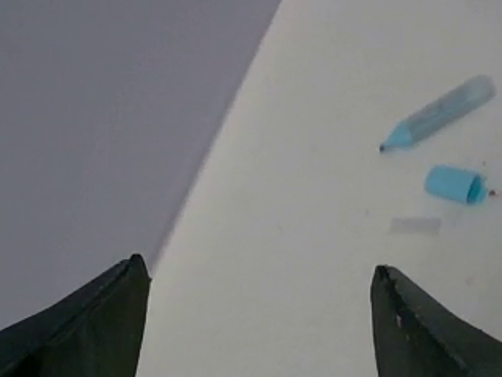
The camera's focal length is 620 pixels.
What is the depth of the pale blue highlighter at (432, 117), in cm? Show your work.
Real span ≈ 10.8 cm
Edges: (380, 149), (491, 82)
Span in the image = √((491 − 380)² + (149 − 82)²) = 130 px
Distance = focal length × real span / span in the image = 620 × 10.8 / 130 = 51.5 cm
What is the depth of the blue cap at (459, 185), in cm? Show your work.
Real span ≈ 4.6 cm
Edges: (428, 176), (486, 193)
Span in the image = √((486 − 428)² + (193 − 176)²) = 60 px
Distance = focal length × real span / span in the image = 620 × 4.6 / 60 = 47.5 cm
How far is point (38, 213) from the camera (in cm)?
56.6
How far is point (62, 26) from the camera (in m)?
0.55
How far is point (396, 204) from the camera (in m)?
0.52
